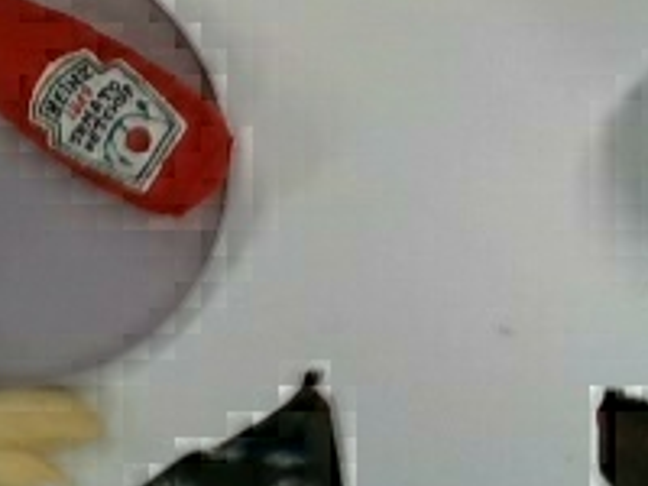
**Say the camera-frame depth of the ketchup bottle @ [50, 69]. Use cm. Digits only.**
49.3

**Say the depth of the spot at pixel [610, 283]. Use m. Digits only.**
0.581

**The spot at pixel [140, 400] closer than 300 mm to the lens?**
No

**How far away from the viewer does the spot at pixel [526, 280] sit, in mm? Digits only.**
579

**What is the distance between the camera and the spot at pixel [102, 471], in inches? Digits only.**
21.9

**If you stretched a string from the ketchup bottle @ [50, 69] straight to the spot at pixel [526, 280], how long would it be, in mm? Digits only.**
288

